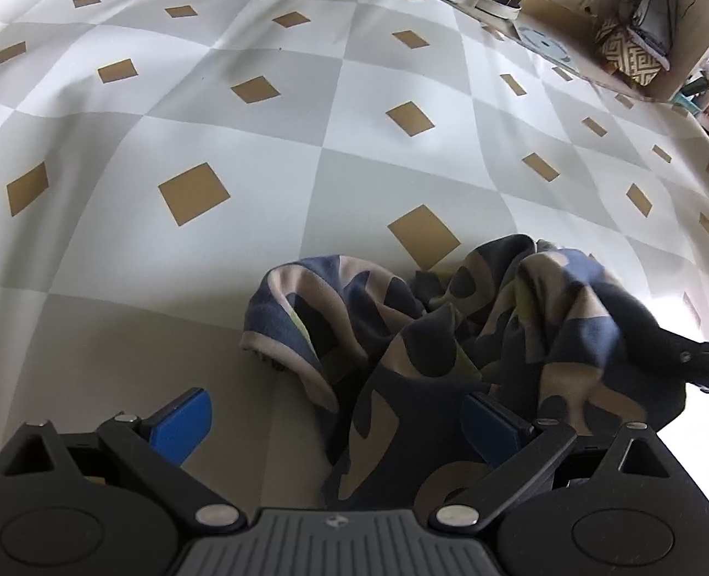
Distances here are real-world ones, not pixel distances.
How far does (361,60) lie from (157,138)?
0.915 feet

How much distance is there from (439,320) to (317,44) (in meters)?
0.43

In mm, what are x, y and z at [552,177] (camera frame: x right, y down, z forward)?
(239, -134, 439)

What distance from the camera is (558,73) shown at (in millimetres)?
660

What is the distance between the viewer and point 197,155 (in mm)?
290

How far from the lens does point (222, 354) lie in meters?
0.22

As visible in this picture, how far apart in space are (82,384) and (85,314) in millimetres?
45

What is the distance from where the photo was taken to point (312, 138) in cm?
35.6

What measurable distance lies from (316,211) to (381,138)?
150 mm

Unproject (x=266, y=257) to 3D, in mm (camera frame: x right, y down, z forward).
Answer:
(-57, -20, 259)

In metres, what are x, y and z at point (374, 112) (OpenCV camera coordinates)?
(0.023, -0.186, 0.406)

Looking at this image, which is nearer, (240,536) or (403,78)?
(240,536)

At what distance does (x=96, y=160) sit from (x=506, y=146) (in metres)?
0.43

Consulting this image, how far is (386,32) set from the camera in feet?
1.62

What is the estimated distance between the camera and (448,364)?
18.0 cm

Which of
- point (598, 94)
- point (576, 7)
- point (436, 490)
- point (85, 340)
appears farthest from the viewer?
point (576, 7)

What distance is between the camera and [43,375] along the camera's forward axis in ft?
0.63

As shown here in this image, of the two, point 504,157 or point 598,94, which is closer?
point 504,157

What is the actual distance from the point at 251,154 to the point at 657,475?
0.32m

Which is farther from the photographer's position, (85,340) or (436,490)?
(85,340)

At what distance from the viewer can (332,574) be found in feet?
0.15

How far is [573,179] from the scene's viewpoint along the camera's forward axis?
44.8 cm

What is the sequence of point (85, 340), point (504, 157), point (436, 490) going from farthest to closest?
point (504, 157), point (85, 340), point (436, 490)
